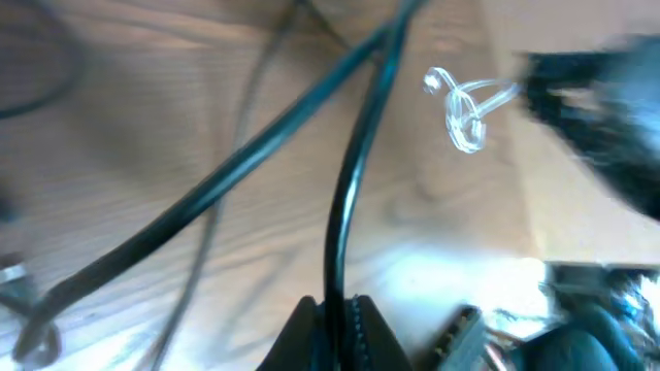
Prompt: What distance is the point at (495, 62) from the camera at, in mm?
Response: 640

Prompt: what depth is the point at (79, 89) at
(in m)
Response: 0.201

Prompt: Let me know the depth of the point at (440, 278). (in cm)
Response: 45.9

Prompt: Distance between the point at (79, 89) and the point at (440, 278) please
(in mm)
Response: 438

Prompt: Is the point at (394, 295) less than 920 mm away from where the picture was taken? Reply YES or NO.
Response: YES

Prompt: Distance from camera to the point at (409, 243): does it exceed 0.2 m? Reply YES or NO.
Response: YES

